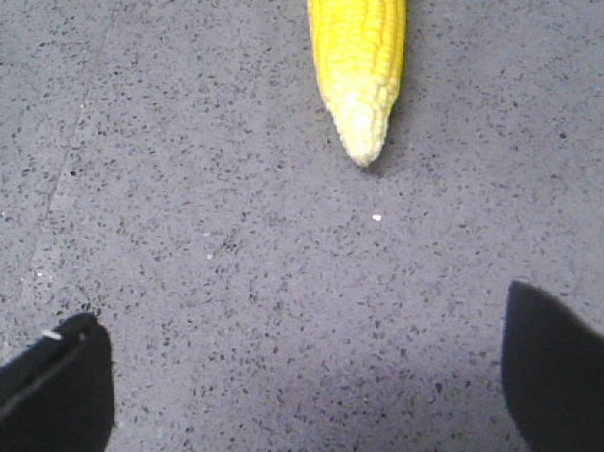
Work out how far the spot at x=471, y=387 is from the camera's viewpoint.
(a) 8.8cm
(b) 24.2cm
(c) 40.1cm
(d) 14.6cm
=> (b) 24.2cm
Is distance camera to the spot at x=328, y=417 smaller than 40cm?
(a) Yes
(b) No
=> (a) Yes
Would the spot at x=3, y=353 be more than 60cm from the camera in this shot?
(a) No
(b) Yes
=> (a) No
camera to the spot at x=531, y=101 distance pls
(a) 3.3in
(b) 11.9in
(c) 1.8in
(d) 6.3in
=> (b) 11.9in
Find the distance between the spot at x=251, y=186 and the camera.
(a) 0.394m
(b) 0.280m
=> (b) 0.280m
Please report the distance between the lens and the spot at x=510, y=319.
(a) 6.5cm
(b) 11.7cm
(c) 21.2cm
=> (b) 11.7cm
